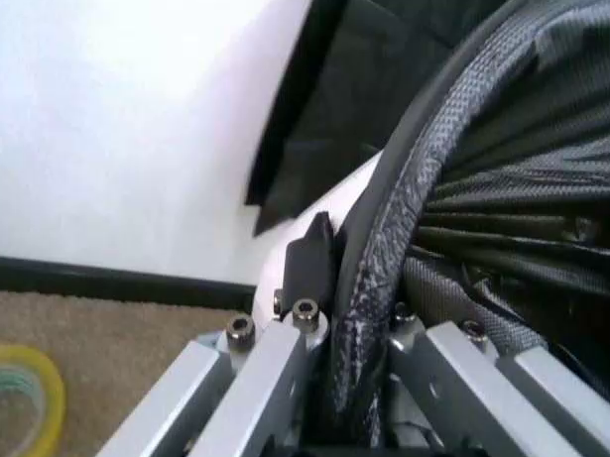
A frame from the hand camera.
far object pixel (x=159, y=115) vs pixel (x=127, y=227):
pixel (x=127, y=227)
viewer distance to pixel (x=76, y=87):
305 millimetres
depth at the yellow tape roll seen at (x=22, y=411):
373 millimetres
